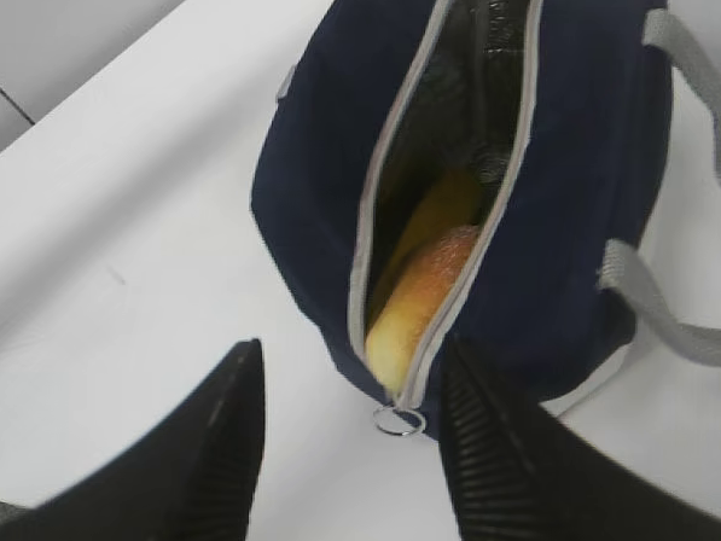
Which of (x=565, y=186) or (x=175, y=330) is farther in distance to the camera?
(x=175, y=330)

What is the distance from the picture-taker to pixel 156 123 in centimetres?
67.4

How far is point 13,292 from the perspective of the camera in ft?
1.921

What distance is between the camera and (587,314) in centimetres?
23.1

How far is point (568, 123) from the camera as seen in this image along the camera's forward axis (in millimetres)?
247

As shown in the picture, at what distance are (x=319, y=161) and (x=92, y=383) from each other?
0.347 metres

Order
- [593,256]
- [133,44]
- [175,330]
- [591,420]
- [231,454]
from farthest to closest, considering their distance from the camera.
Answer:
[133,44] > [175,330] > [591,420] > [593,256] > [231,454]

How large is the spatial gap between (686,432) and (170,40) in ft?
2.385

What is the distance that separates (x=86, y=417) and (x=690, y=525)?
491 millimetres

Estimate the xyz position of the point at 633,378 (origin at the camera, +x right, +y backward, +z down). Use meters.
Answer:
(0.166, -0.366, 0.066)

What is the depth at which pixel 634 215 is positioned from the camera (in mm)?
240

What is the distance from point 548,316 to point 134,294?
1.340ft

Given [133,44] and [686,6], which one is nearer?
[686,6]

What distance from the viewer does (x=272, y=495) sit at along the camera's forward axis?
0.392 m

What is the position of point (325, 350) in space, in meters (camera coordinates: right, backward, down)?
(-0.026, -0.441, 0.060)

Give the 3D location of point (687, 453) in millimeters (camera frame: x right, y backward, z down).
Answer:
(181, -335, 101)

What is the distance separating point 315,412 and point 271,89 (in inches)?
14.99

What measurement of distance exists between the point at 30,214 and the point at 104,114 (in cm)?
15.5

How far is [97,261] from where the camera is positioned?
574mm

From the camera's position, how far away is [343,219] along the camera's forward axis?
246 millimetres

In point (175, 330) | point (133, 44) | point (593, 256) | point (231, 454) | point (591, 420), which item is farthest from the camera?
point (133, 44)

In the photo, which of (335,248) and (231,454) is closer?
(231,454)

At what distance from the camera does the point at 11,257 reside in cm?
61.6
